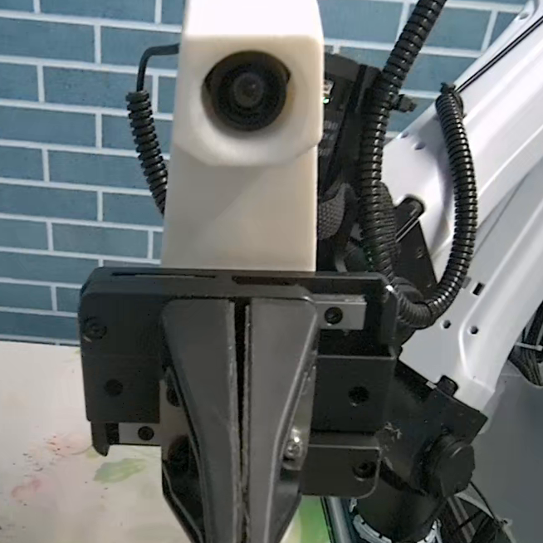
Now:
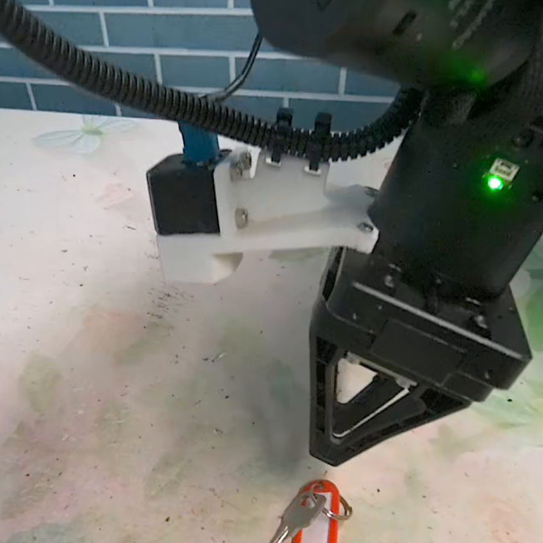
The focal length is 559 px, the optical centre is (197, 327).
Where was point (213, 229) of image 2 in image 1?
moved
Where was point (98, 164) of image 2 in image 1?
out of view
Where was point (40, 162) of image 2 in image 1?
out of view
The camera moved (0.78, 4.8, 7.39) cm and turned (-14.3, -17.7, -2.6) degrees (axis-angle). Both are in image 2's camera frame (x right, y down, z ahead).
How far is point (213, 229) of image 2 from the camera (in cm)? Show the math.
Match in image 1: it moved, so can't triangulate
Depth by eye ≈ 20.6 cm
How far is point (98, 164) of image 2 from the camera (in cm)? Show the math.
Match in image 1: out of view, so can't triangulate
Depth by eye ≈ 55.4 cm
